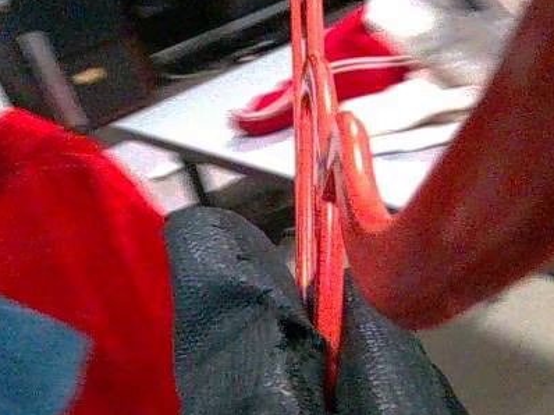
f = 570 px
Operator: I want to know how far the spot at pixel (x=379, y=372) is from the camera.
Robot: The camera is separated from the spot at pixel (x=379, y=372) by 6.4cm.
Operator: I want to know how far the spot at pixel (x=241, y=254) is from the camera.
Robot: The camera is separated from the spot at pixel (x=241, y=254) by 8.8cm.
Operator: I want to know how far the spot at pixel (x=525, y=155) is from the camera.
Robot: The camera is separated from the spot at pixel (x=525, y=155) by 6.6cm.
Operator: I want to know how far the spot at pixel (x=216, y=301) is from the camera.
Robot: The camera is separated from the spot at pixel (x=216, y=301) by 7.6cm.
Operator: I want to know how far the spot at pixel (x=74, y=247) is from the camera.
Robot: The camera is separated from the spot at pixel (x=74, y=247) by 61.2cm.
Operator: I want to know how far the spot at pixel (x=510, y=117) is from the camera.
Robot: The camera is separated from the spot at pixel (x=510, y=117) by 6.7cm.
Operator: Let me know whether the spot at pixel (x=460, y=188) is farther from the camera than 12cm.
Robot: No
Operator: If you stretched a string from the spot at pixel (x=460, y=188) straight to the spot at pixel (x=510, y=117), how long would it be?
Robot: The direct distance between the spot at pixel (x=460, y=188) and the spot at pixel (x=510, y=117) works out to 1.0cm.
